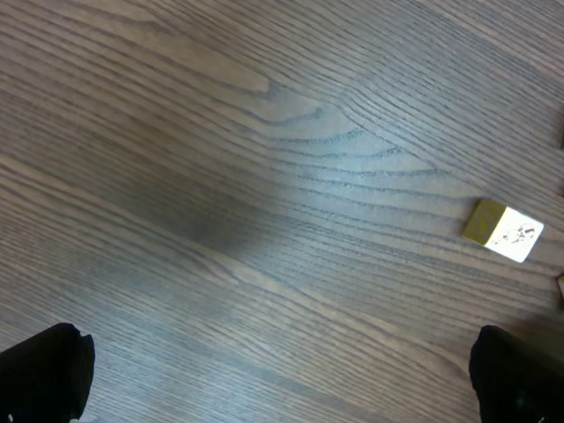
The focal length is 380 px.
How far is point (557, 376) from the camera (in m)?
0.069
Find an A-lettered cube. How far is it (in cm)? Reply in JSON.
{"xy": [499, 228], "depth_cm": 25.0}
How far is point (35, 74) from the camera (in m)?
0.245
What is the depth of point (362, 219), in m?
0.276
